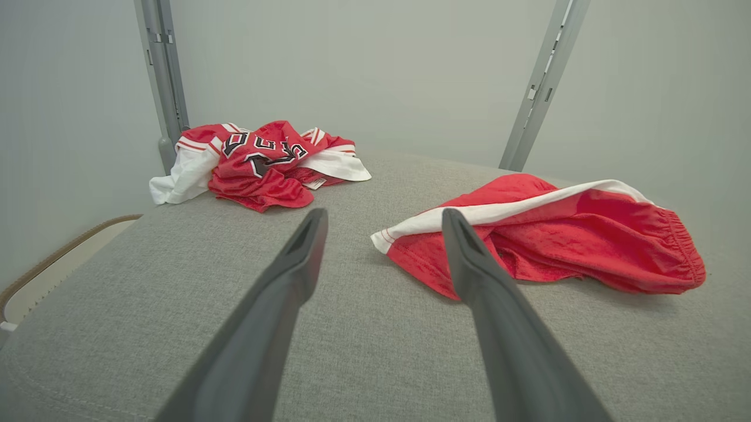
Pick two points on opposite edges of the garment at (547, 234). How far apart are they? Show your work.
Physical size ~ 29.7 cm
Endpoints: (371, 239), (687, 231)
Apparent size = sqrt((687 - 371)**2 + (239 - 231)**2) = 316 px
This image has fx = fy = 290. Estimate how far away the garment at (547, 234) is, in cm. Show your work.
Distance = focal length * physical size / apparent size = 290 * 29.7 / 316 = 27.3 cm
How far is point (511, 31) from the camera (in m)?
0.695
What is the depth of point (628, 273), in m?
0.256
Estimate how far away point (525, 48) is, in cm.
71.0
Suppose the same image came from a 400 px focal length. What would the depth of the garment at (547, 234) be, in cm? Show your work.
Distance = focal length * physical size / apparent size = 400 * 29.7 / 316 = 37.6 cm
